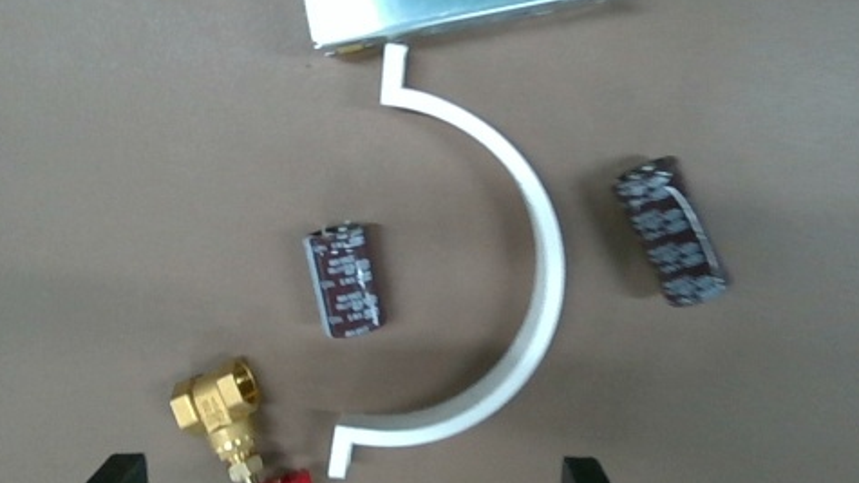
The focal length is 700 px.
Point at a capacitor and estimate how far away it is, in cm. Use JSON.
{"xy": [349, 283], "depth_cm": 30.7}
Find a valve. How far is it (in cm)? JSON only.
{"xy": [234, 445], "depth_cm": 32.2}
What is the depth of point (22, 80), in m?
0.322
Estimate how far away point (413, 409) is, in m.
0.343
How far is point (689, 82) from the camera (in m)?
0.313
